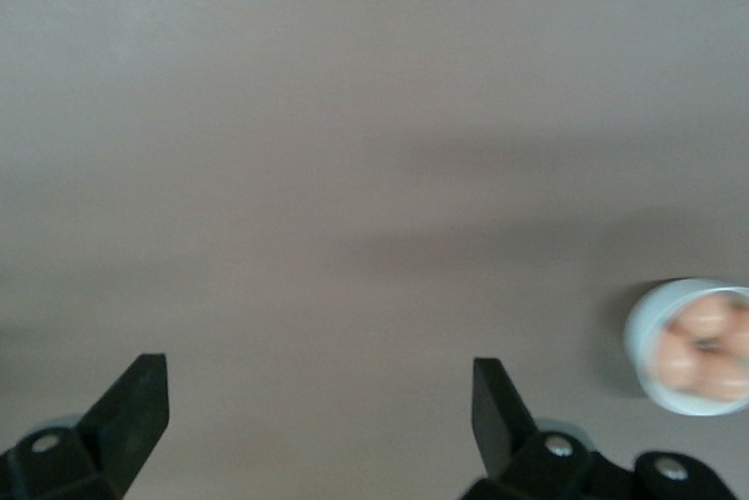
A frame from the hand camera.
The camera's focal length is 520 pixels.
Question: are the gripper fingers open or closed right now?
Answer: The gripper fingers are open, with a wide gap between them.

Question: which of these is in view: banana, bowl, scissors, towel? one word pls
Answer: Bowl

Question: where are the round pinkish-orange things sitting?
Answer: They are inside the pale bowl-like container on the right.

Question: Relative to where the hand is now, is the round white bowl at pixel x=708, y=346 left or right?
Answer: right

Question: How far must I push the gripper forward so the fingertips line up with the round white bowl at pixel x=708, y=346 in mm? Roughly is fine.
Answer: 257

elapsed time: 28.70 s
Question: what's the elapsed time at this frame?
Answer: 28.70 s

